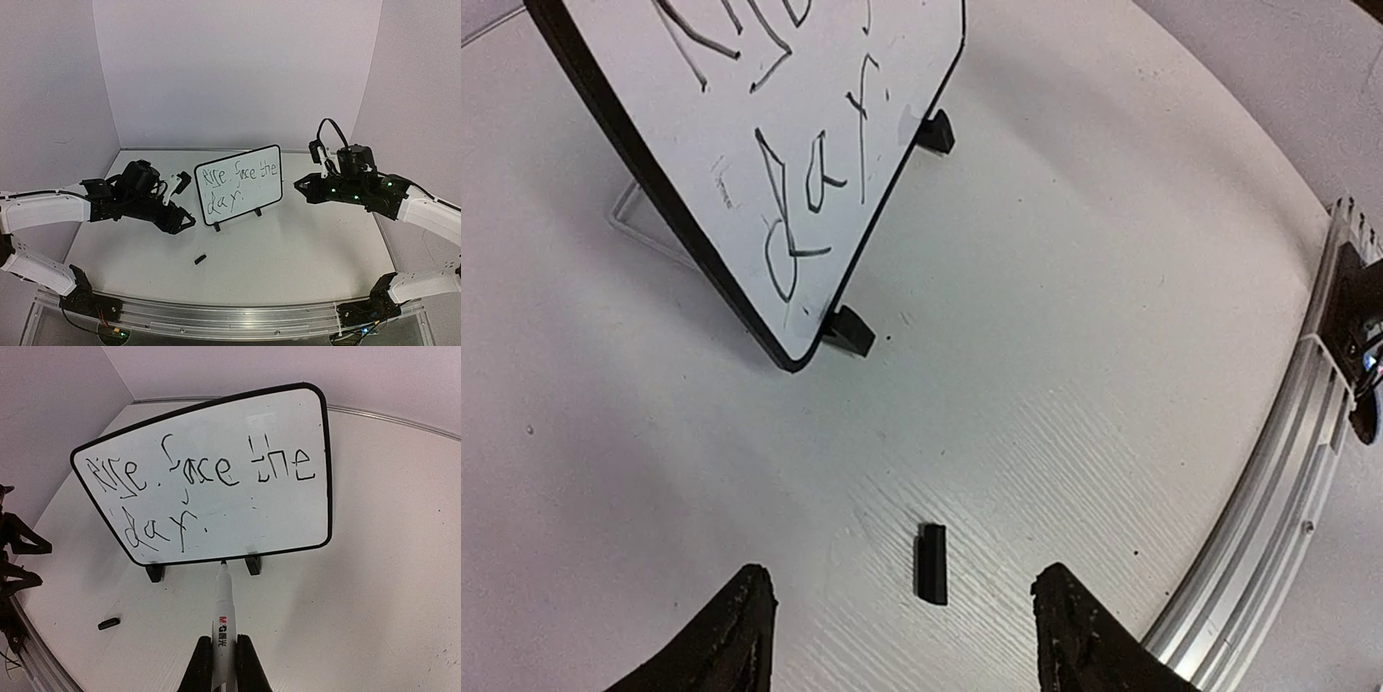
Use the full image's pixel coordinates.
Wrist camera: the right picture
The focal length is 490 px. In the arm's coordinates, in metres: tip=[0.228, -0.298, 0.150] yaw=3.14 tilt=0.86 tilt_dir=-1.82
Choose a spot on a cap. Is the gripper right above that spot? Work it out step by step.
Cap: at (931, 561)
Going straight down, the gripper lands at: (832, 549)
Error right in the picture: about 0.048 m
Error up in the picture: about -0.006 m
Picture right, in the arm's axes = (cos(yaw), sin(yaw)) = (cos(3.14), sin(3.14)) = (-1.000, 0.002)
Picture up, in the arm's axes = (-sin(yaw), cos(yaw)) = (-0.002, -1.000)
Move = error right * picture right + error up * picture up = 0.048 * (-1.000, 0.002) + (-0.006) * (-0.002, -1.000) = (-0.048, 0.006) m
Target = tip + move = (0.228, -0.298) + (-0.048, 0.006) = (0.180, -0.292) m
Length of the move = sqrt((-0.048)^2 + 0.006^2) = 0.048 m
Lined up (within 0.02 m)? 0.048 >= 0.02, so no
